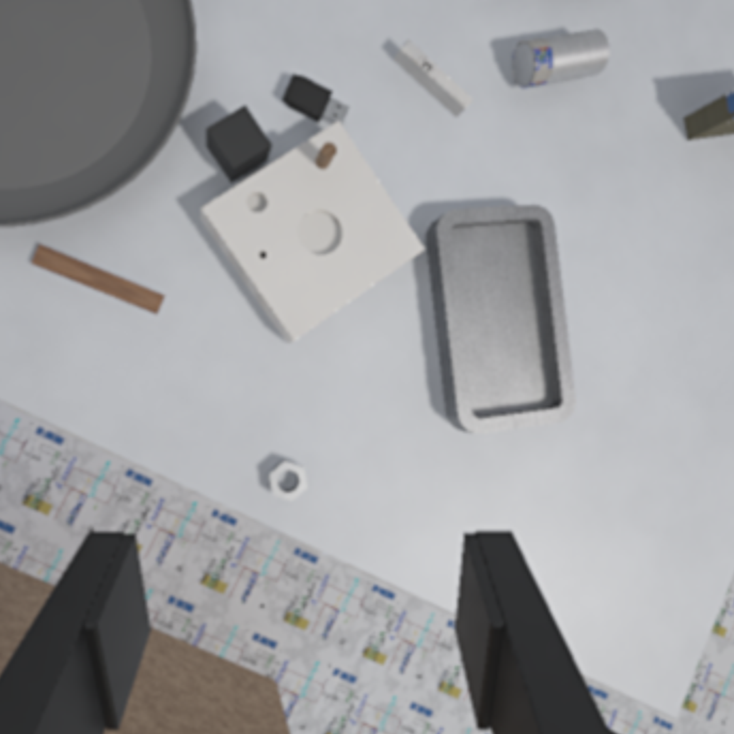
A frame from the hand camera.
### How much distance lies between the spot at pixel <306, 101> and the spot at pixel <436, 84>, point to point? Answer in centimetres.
7.8 cm

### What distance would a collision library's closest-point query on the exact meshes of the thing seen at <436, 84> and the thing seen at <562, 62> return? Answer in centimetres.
3.7 cm

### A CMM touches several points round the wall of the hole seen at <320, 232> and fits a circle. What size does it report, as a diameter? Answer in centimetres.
2.5 cm

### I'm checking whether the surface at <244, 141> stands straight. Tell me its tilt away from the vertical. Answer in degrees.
90°

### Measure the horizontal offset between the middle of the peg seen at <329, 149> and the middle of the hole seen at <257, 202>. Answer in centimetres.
4.2 cm

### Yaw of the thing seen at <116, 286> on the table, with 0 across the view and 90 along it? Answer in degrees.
21°

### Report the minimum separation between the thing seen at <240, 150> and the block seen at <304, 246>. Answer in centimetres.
0.7 cm

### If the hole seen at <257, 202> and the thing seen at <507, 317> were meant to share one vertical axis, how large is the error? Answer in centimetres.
15.5 cm

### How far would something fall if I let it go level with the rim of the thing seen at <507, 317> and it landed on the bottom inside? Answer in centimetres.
1.1 cm

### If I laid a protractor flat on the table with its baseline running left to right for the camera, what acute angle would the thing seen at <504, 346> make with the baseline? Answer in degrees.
83°

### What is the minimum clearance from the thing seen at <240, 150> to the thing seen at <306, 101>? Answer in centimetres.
2.6 cm

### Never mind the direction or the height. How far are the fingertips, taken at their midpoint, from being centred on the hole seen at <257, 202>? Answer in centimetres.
13.4 cm

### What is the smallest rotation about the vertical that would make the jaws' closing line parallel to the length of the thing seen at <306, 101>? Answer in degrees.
23°

